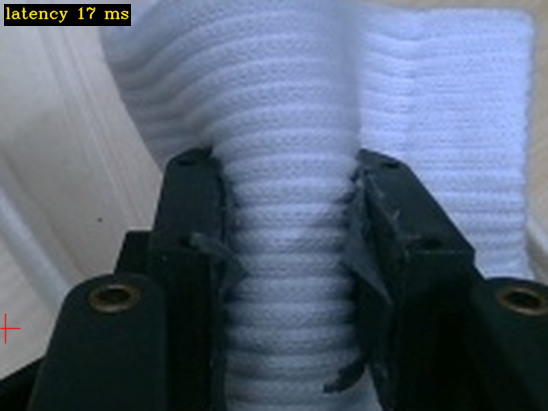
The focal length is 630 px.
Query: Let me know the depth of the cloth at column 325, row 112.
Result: approx. 11.0 cm
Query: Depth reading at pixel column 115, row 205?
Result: approx. 24.3 cm
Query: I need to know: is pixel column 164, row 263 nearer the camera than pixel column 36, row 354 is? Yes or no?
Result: yes
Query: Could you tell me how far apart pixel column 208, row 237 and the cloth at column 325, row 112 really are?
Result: approx. 3.9 cm
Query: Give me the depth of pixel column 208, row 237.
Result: approx. 8.1 cm
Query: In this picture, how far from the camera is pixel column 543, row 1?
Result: approx. 30.6 cm
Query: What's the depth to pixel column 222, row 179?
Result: approx. 10.8 cm
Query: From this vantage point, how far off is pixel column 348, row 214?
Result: approx. 10.3 cm
